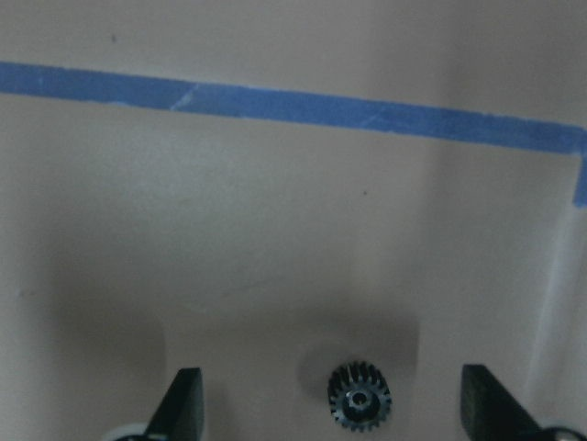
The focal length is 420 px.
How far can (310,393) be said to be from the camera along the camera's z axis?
6.13 inches

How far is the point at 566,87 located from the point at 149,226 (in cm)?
14.5

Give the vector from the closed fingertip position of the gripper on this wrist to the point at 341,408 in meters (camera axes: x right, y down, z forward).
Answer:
(0.004, 0.009, -0.008)

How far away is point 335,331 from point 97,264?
0.086 metres

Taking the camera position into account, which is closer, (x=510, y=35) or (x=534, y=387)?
(x=510, y=35)

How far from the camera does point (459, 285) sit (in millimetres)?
148

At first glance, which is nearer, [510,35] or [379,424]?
[510,35]

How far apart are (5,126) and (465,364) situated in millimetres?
178

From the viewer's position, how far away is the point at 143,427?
0.158 metres

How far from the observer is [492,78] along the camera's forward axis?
0.136m

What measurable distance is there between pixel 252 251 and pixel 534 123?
0.335 feet

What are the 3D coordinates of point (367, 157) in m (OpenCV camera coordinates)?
(0.023, -0.021, 0.140)

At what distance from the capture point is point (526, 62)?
0.135 m

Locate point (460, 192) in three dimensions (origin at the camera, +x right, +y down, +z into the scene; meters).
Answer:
(0.055, -0.009, 0.142)

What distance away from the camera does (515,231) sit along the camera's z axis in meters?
0.145

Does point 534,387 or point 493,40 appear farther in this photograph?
point 534,387

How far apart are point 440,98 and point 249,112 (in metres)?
0.062

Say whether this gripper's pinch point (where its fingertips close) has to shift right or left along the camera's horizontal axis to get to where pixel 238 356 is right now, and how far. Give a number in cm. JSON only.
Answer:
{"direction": "left", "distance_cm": 3.3}

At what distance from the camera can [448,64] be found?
135mm

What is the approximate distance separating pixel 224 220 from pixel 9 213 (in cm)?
7.3

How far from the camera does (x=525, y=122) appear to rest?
0.453ft

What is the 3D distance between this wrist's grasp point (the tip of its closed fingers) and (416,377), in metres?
0.032

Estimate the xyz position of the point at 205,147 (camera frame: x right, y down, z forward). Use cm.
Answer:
(-3.0, -2.4, 13.9)

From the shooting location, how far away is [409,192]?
14.2 cm
